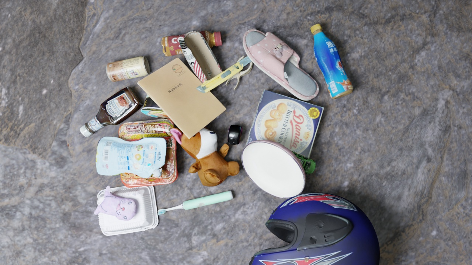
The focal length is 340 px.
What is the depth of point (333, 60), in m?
0.93
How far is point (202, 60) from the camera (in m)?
0.93
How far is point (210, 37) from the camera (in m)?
0.97
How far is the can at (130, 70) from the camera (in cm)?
100.9
